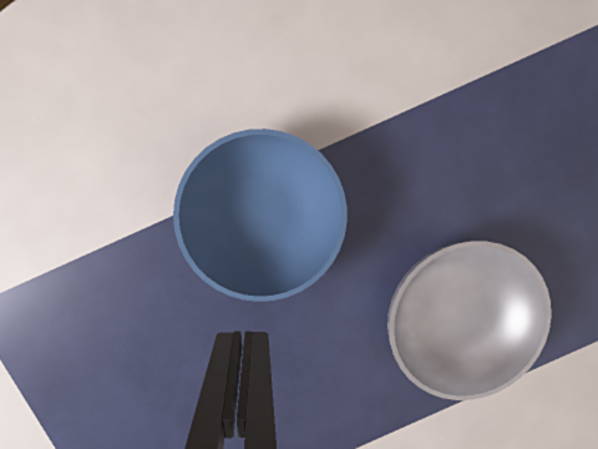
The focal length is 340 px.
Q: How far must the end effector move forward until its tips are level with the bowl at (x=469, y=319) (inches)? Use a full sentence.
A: The gripper's remaining advance to be level with the bowl at (x=469, y=319) is 3.6 inches.
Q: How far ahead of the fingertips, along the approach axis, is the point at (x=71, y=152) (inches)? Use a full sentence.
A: To be level with the point at (x=71, y=152), the gripper must still advance 5.0 inches.
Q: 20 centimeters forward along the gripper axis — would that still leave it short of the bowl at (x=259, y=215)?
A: no
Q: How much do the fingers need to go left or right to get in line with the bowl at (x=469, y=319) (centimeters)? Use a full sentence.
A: The sideways correction needed to align the end effector with the bowl at (x=469, y=319) is 14.2 centimeters to the right.
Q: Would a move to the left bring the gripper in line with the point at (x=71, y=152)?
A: yes
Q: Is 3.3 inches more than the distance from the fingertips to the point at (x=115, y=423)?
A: no
